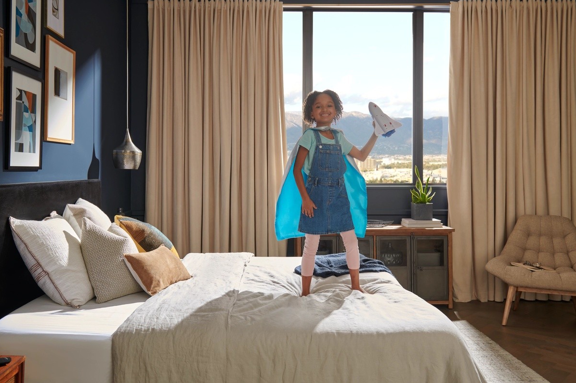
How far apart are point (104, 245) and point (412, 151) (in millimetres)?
3054

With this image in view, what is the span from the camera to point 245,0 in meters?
3.98

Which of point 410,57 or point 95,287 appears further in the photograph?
point 410,57

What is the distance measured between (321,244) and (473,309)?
1.34 m

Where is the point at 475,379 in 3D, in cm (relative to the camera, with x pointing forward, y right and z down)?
(164, 67, 67)

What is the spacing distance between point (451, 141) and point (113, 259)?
305cm

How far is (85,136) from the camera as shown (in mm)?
3112

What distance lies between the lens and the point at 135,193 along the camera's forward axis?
13.5 ft

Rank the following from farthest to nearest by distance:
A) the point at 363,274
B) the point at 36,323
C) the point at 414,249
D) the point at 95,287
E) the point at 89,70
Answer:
1. the point at 414,249
2. the point at 89,70
3. the point at 363,274
4. the point at 95,287
5. the point at 36,323

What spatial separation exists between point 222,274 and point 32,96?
1.36 meters

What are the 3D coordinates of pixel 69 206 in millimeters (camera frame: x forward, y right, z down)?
(2491, -1183, 79)

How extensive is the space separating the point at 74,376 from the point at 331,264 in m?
1.48

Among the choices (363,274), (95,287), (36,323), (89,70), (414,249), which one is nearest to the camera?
(36,323)

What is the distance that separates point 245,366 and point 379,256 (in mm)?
2350

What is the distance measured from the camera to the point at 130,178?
411cm

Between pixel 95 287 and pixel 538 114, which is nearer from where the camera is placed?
pixel 95 287

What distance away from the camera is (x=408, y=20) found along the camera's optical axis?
4.30 meters

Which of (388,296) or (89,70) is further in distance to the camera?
(89,70)

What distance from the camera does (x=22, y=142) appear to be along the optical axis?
7.54 ft

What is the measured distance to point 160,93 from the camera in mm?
3995

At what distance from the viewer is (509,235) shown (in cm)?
398

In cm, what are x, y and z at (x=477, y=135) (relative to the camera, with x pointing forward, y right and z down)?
(403, 165, -49)

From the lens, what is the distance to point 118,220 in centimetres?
260
